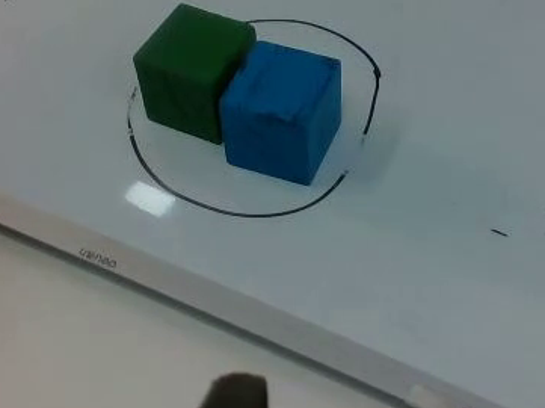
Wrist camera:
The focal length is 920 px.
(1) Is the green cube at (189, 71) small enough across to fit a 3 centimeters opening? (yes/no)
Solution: no
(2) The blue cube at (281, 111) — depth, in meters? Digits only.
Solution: 0.453
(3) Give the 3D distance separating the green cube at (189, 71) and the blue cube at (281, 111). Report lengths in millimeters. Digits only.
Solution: 58
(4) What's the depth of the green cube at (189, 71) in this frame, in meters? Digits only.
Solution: 0.477
